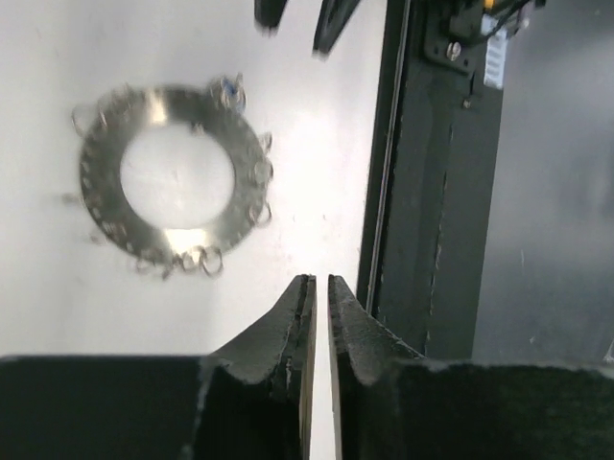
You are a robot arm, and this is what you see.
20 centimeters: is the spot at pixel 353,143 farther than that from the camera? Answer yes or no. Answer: Yes
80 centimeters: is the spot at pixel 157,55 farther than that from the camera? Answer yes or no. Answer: No
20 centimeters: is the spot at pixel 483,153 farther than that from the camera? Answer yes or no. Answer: Yes
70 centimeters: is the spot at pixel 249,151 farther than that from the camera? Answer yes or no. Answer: No
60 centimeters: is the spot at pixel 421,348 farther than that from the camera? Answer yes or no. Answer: No
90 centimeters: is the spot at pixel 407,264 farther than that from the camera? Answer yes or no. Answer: No
